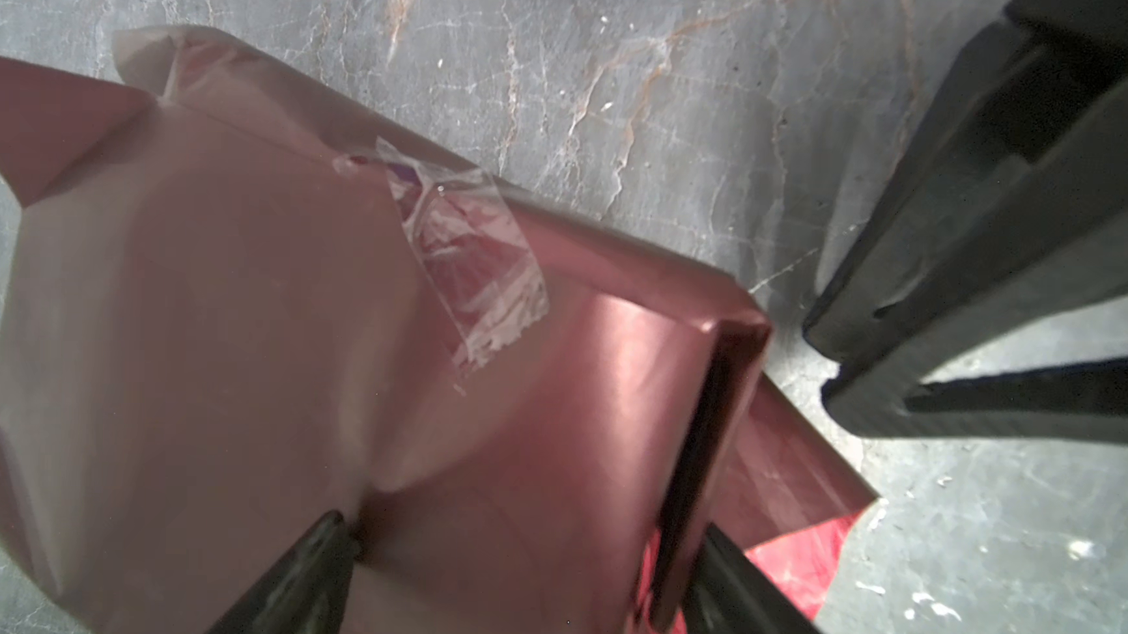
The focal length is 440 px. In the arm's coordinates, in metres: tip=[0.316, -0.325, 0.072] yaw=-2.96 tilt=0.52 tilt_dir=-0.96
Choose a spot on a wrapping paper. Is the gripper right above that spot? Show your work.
Wrapping paper: at (230, 263)
Going straight down, the gripper lands at: (557, 424)
Offset right in the image ≈ -0.063 m
Offset up in the image ≈ 0.054 m
Image right, in the arm's axes = (cos(yaw), sin(yaw)) = (cos(-2.96), sin(-2.96)) = (-0.984, -0.181)
Image up, in the arm's axes = (-sin(yaw), cos(yaw)) = (0.181, -0.984)
Move = offset right × image right + offset up × image up = -0.063 × (-0.984, -0.181) + 0.054 × (0.181, -0.984) = (0.072, -0.042) m
New position = tip + move = (0.316, -0.325) + (0.072, -0.042) = (0.388, -0.367) m
Length of the move = √(0.072² + (-0.042)²) = 0.083 m
Lined up (within 0.02 m)? 0.083 ≥ 0.02, so no
